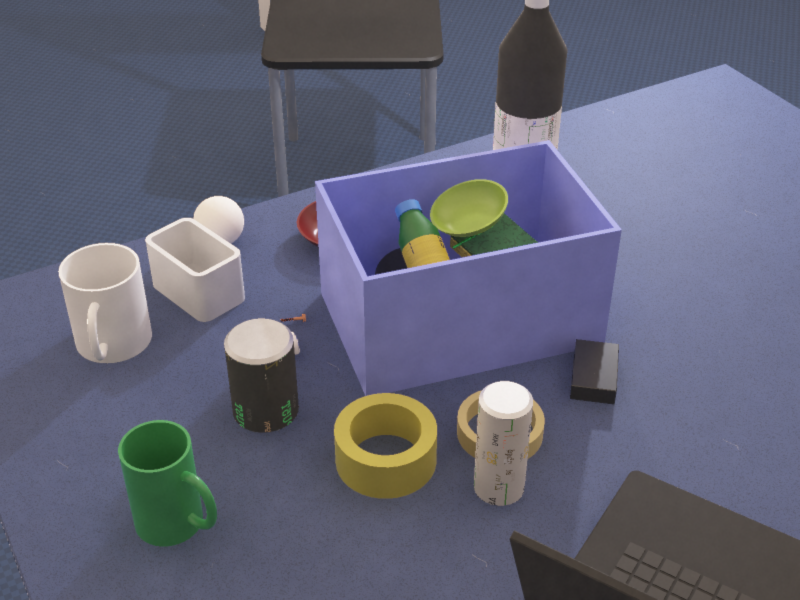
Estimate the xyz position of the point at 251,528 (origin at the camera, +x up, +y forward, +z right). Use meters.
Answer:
(-0.232, 1.168, -0.151)

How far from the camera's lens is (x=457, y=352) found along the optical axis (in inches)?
51.84

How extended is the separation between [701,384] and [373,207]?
0.441m

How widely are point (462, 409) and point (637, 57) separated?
271.5 cm

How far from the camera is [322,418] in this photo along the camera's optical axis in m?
1.290

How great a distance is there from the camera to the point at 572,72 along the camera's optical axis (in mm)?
3648

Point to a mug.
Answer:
(167, 489)

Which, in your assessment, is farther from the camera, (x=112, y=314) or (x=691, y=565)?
(x=112, y=314)

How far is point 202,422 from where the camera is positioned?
128.5 cm

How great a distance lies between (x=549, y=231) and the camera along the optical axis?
4.818ft

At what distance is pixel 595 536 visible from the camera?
1145 mm

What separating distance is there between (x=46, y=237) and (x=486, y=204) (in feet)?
6.162

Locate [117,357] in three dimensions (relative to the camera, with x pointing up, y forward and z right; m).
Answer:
(-0.068, 1.358, -0.334)

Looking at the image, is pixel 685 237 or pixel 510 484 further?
pixel 685 237

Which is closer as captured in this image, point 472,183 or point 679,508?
point 679,508

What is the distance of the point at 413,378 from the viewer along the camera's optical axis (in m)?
1.320

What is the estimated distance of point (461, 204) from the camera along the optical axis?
1.390 m

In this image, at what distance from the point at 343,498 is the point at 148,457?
20.5cm
